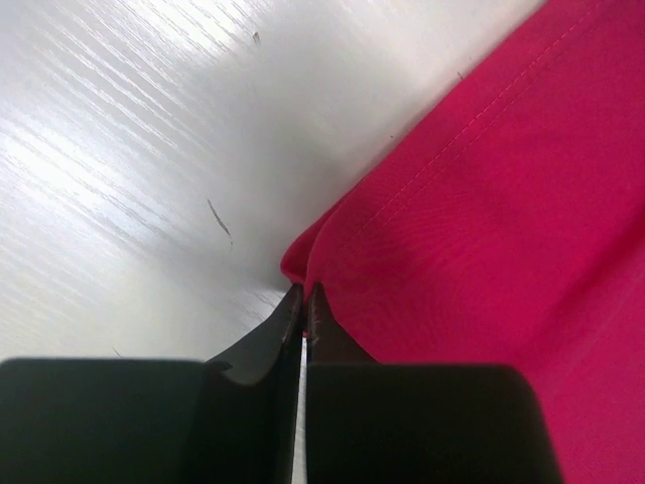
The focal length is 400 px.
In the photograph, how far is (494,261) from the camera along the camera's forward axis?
0.16m

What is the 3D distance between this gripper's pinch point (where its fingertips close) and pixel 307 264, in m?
0.01

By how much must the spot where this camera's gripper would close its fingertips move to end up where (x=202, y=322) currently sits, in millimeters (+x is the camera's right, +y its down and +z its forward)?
(-40, 13, 2)

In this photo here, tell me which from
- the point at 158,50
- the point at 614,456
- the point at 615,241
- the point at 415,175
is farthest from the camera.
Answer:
the point at 614,456

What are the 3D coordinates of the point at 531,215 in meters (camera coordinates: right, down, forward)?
(0.082, -0.012, 0.154)

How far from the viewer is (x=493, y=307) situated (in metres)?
0.17

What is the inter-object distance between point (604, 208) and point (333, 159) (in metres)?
0.11

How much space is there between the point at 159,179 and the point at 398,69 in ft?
0.28

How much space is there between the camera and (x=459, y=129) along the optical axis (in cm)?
13.7

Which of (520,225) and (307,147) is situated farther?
(520,225)

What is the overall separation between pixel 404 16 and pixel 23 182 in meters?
0.13

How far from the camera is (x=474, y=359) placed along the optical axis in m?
0.17

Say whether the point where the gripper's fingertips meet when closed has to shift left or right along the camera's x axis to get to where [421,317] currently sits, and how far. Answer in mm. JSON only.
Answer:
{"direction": "right", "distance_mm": 47}

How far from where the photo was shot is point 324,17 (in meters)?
0.12

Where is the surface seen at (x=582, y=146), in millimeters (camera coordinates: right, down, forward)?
(97, -37, 147)

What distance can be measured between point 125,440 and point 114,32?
4.70 inches

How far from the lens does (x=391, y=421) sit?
0.101ft

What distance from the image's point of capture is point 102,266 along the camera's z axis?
137 millimetres

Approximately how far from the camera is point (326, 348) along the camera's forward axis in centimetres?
8.6

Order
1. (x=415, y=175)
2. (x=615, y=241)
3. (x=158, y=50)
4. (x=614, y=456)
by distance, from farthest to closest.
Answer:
(x=614, y=456) → (x=615, y=241) → (x=415, y=175) → (x=158, y=50)

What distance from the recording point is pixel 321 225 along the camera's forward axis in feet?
0.47

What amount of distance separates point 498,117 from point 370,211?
0.182ft

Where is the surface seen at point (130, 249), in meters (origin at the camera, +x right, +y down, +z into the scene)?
(-0.066, 0.001, 0.136)

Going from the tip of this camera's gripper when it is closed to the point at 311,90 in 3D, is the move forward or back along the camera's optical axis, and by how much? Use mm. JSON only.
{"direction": "back", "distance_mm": 24}

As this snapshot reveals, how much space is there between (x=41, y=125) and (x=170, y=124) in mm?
37

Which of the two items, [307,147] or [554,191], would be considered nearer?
[307,147]

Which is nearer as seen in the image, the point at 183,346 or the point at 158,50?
the point at 158,50
